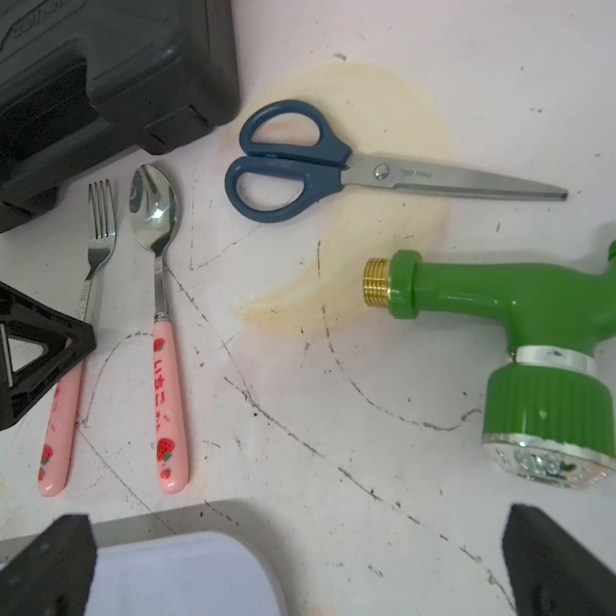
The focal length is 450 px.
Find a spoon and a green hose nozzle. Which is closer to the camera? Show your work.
Spoon: pixel (154, 201), depth ≈ 27.1 cm
Green hose nozzle: pixel (560, 310), depth ≈ 15.4 cm
Compare the depths: 15.4 < 27.1
Closer: green hose nozzle
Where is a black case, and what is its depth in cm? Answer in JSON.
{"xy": [87, 54], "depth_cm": 26.0}
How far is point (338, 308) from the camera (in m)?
0.21
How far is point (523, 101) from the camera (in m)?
0.21
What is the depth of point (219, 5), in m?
0.29
